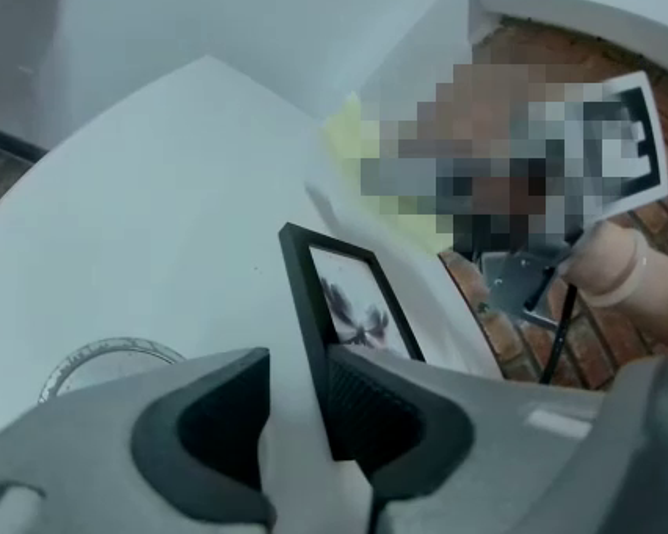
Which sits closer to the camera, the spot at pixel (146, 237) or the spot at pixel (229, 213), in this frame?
That's the spot at pixel (146, 237).
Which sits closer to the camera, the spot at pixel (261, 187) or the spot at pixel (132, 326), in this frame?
That's the spot at pixel (132, 326).
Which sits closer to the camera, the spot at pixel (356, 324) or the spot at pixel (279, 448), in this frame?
That's the spot at pixel (279, 448).
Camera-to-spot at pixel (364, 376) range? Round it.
That's 0.08 m.
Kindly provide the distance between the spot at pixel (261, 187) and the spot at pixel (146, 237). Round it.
roughly 0.12 m
